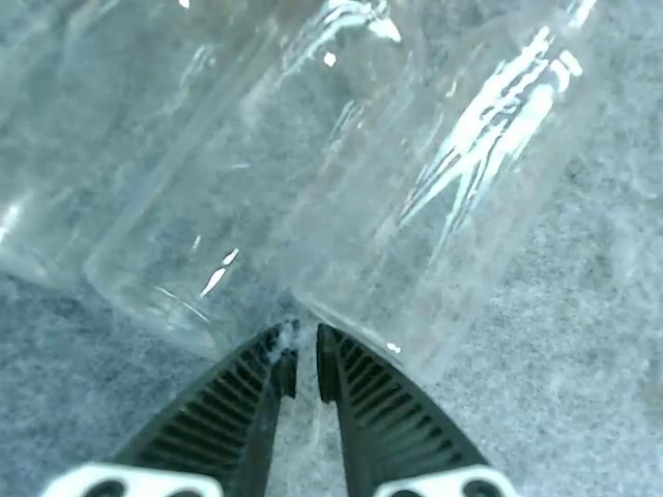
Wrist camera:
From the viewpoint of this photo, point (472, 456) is 8.1 cm away.
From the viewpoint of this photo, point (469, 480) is 7.5 cm away.
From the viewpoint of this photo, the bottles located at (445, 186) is 14.0 cm away.
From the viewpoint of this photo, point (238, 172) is 13.4 cm away.
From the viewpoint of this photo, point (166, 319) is 12.7 cm away.
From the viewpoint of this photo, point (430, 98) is 14.2 cm away.
